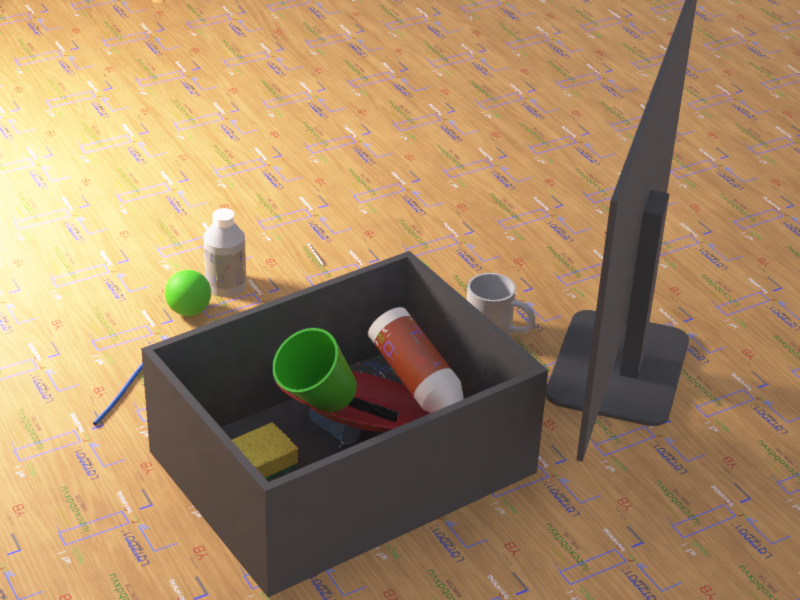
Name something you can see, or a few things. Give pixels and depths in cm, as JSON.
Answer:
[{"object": "cup", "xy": [311, 366], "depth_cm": 195.5}, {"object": "mug", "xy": [498, 301], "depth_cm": 221.1}]

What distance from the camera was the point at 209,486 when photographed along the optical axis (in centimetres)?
190.5

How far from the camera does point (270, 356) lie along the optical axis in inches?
81.77

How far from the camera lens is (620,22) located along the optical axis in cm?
308.4

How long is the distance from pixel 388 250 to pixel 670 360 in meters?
0.477

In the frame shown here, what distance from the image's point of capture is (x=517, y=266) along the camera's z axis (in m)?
2.414

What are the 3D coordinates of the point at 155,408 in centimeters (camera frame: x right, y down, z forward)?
(-30.4, 13.5, 198.0)

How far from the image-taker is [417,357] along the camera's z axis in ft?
6.529

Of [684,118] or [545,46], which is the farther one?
[545,46]

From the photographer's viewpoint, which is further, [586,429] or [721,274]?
[721,274]

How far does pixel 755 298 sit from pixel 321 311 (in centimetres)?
69.1

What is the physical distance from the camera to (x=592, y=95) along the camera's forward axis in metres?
2.848

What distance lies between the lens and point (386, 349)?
6.608 feet

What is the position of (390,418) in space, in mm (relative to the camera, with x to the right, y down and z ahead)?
(-12, 147, 1981)

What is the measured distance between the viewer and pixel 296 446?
2019mm

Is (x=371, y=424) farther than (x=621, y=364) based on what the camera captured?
No

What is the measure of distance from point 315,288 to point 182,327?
0.289 metres

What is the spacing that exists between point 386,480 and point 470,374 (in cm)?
26.6
